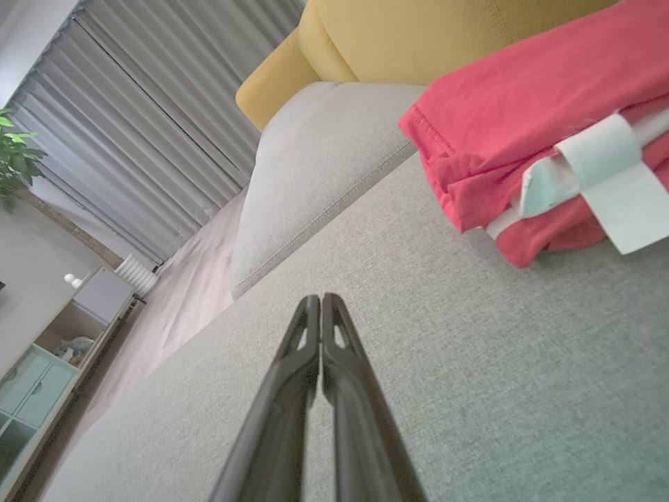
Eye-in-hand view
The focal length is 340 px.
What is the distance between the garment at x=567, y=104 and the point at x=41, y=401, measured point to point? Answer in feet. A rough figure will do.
In the real scene, the garment at x=567, y=104 and the point at x=41, y=401 are separated by 8 feet, point to point.
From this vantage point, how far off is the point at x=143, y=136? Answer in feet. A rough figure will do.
Measured from the camera, the point at x=143, y=136 is 11 feet away.
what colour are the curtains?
the curtains are grey.
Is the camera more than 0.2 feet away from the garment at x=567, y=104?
Yes.
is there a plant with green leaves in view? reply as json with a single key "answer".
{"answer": "yes"}
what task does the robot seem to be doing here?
probably picking up or handling folded cloth on a sofa
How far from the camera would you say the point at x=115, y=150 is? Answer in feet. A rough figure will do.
The point at x=115, y=150 has a depth from the camera of 11 feet.
